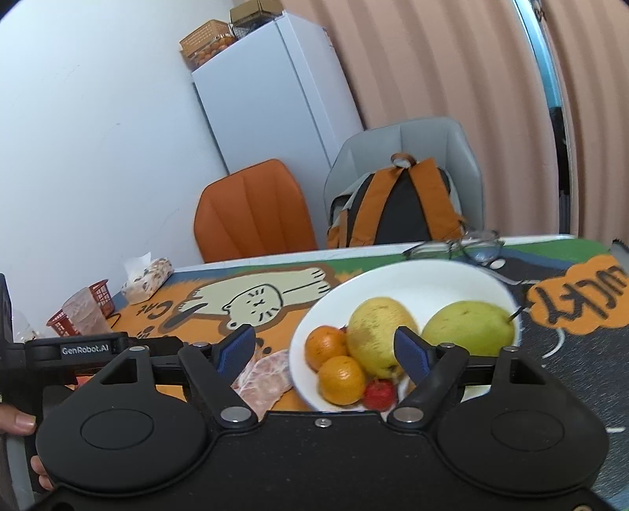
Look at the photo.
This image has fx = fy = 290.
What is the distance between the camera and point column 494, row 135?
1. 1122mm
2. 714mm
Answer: 1
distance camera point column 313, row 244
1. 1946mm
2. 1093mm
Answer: 2
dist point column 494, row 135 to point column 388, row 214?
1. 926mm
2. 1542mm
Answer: 1
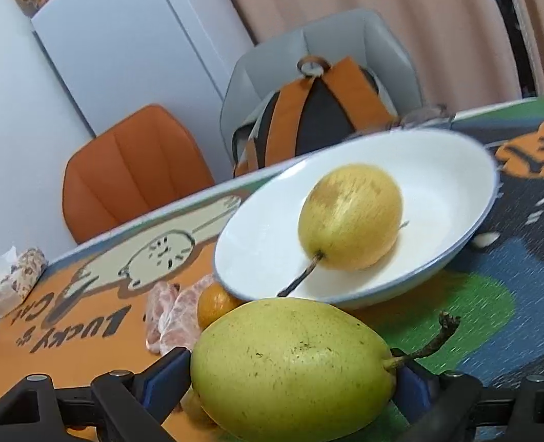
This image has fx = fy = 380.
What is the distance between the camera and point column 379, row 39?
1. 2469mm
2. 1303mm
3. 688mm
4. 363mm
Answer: 3
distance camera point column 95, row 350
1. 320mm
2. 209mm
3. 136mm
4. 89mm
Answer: 1
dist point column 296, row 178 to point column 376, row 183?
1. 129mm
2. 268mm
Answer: 1
